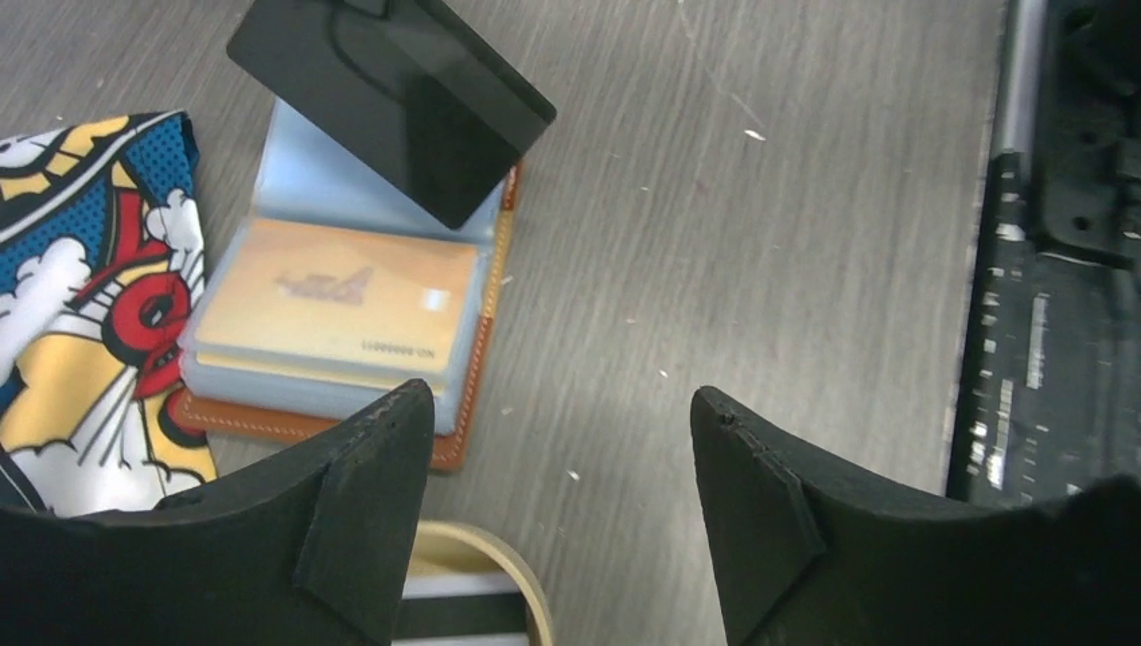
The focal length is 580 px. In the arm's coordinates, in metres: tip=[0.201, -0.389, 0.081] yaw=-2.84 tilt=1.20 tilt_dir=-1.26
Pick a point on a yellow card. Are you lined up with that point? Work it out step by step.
Yellow card: pixel (338, 295)
Spot straight below the gripper: (564, 433)
Gap right in the image ≈ -0.079 m
Gap up in the image ≈ 0.043 m
Image right, in the arm's axes = (cos(yaw), sin(yaw)) = (cos(-2.84), sin(-2.84)) = (-0.955, -0.297)
Image up, in the arm's axes = (-sin(yaw), cos(yaw)) = (0.297, -0.955)
Move = gap right × image right + gap up × image up = -0.079 × (-0.955, -0.297) + 0.043 × (0.297, -0.955) = (0.088, -0.018) m
New position = tip + move = (0.201, -0.389) + (0.088, -0.018) = (0.289, -0.407) m
Length of the move = √(0.088² + (-0.018)²) = 0.090 m
Lined up (within 0.02 m)? 0.090 ≥ 0.02, so no
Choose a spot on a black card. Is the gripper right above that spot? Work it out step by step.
Black card: pixel (378, 66)
Spot straight below the gripper: (564, 433)
Gap right in the image ≈ -0.055 m
Gap up in the image ≈ 0.096 m
Image right, in the arm's axes = (cos(yaw), sin(yaw)) = (cos(-2.84), sin(-2.84)) = (-0.955, -0.297)
Image up, in the arm's axes = (-sin(yaw), cos(yaw)) = (0.297, -0.955)
Move = gap right × image right + gap up × image up = -0.055 × (-0.955, -0.297) + 0.096 × (0.297, -0.955) = (0.081, -0.075) m
New position = tip + move = (0.201, -0.389) + (0.081, -0.075) = (0.282, -0.464) m
Length of the move = √(0.081² + (-0.075)²) = 0.110 m
Lined up (within 0.02 m)? 0.110 ≥ 0.02, so no
